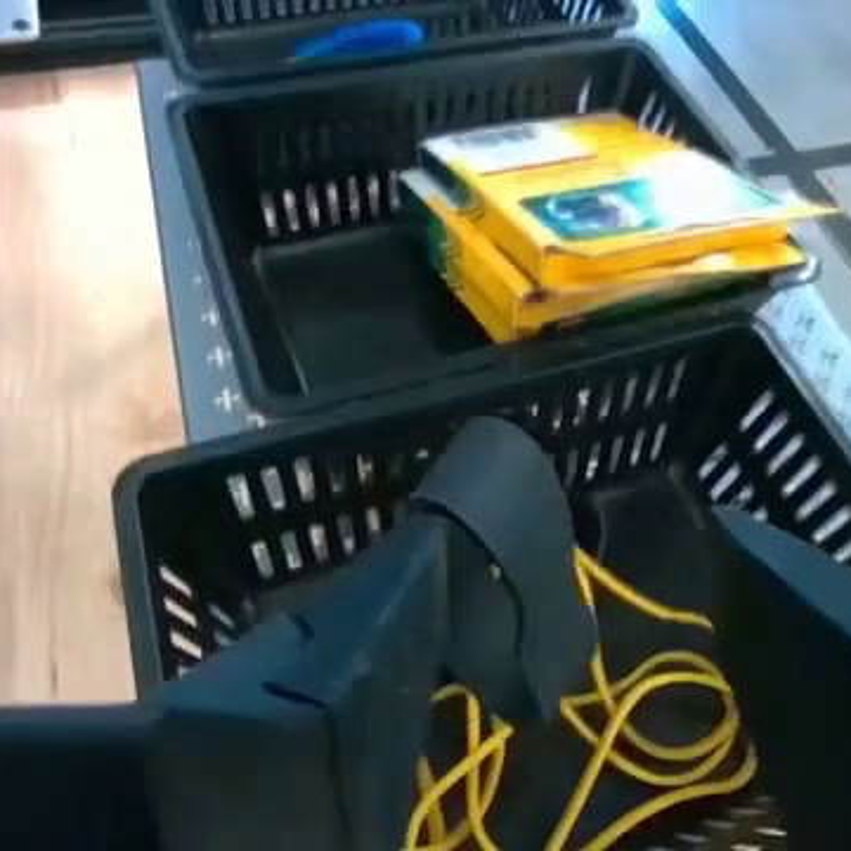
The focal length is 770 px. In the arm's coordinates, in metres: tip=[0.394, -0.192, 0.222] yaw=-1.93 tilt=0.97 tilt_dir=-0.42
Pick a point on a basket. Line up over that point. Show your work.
Basket: pixel (346, 322)
Spot straight below the gripper: (493, 812)
Offset right in the image ≈ -0.058 m
Offset up in the image ≈ 0.118 m
Image right, in the arm's axes = (cos(yaw), sin(yaw)) = (cos(-1.93), sin(-1.93)) = (-0.352, -0.936)
Image up, in the arm's axes = (-sin(yaw), cos(yaw)) = (0.936, -0.352)
Move = offset right × image right + offset up × image up = -0.058 × (-0.352, -0.936) + 0.118 × (0.936, -0.352) = (0.131, 0.013) m
New position = tip + move = (0.394, -0.192) + (0.131, 0.013) = (0.525, -0.179) m
Length of the move = √(0.131² + 0.013²) = 0.132 m
Lined up to begin with (within 0.02 m)? 0.132 ≥ 0.02, so no
